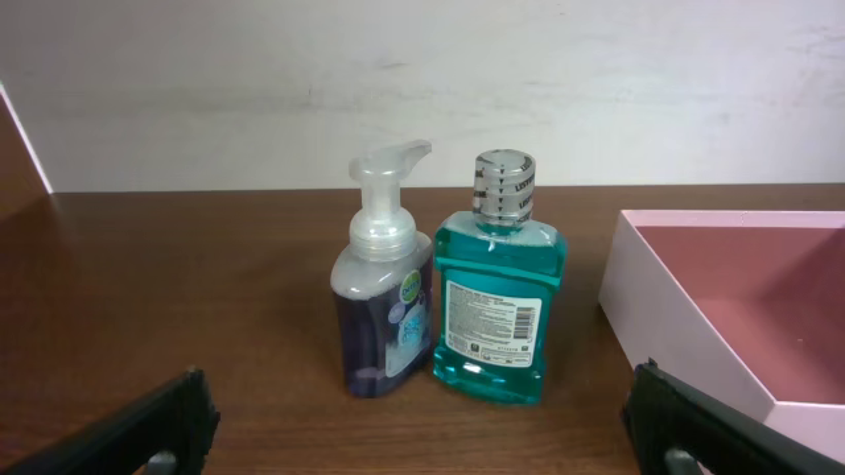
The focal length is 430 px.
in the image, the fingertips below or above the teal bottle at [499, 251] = Below
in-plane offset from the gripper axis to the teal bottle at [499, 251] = Right 4.2 cm; down 3.8 cm
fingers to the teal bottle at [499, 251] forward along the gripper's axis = 13.7 cm
